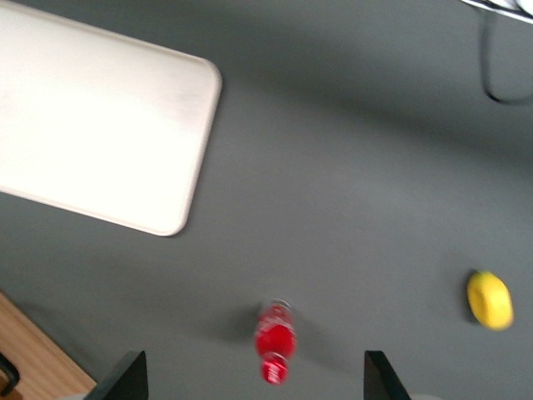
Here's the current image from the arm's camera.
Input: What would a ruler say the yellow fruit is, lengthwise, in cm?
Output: ~9 centimetres
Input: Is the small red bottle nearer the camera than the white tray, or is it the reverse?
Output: the small red bottle
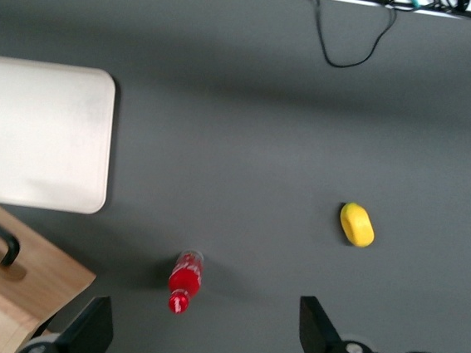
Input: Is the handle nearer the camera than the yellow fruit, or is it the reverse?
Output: the handle
